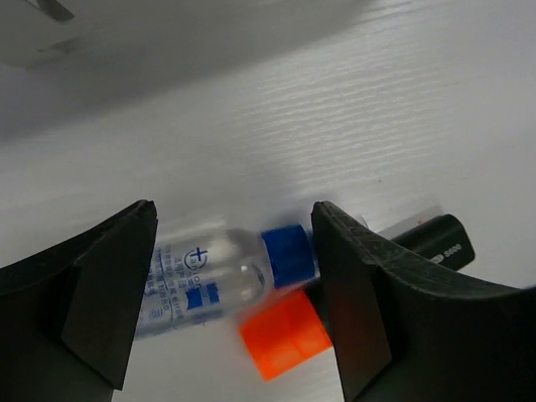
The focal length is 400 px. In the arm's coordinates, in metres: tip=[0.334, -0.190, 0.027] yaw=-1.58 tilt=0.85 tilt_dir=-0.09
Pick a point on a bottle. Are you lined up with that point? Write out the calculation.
Bottle: at (208, 276)
Where the gripper would land if lowered straight down: (230, 202)
Offset right in the picture ≈ -0.010 m
Offset up in the picture ≈ -0.031 m
Picture right, in the arm's axes = (cos(yaw), sin(yaw)) = (cos(-1.58), sin(-1.58)) = (-0.009, -1.000)
Picture up, in the arm's axes = (-sin(yaw), cos(yaw)) = (1.000, -0.009)
Move = offset right * picture right + offset up * picture up = -0.010 * (-0.009, -1.000) + (-0.031) * (1.000, -0.009) = (-0.031, 0.010) m
New position = tip + move = (0.334, -0.190) + (-0.031, 0.010) = (0.303, -0.180) m
Length of the move = sqrt((-0.031)^2 + 0.010^2) = 0.033 m
Lined up (within 0.02 m)? 0.033 >= 0.02, so no
